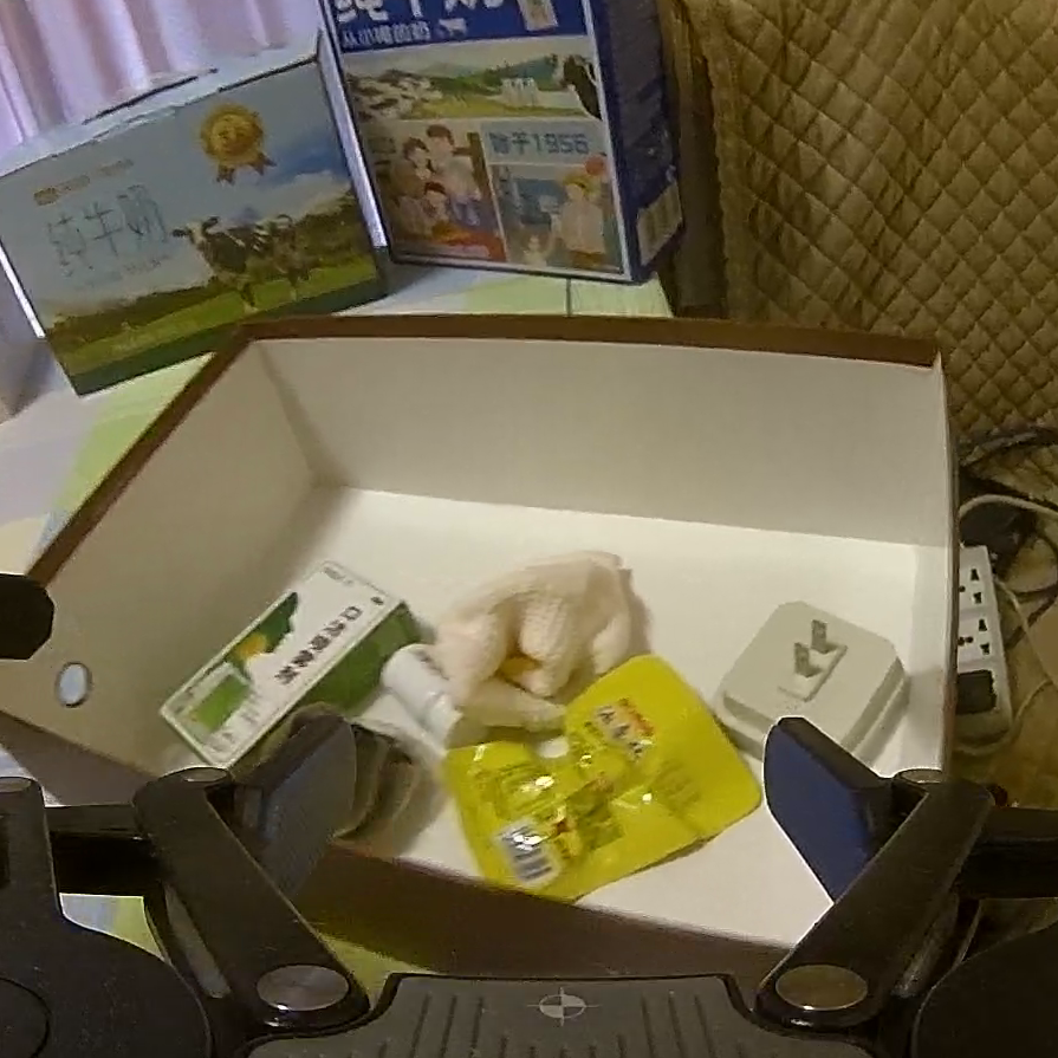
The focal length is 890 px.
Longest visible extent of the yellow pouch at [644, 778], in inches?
4.1 inches
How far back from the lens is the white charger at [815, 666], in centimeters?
32.6 centimeters
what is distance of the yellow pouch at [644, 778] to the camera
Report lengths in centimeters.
32.4 centimeters
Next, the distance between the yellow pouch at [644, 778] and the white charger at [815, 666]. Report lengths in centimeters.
7.7 centimeters
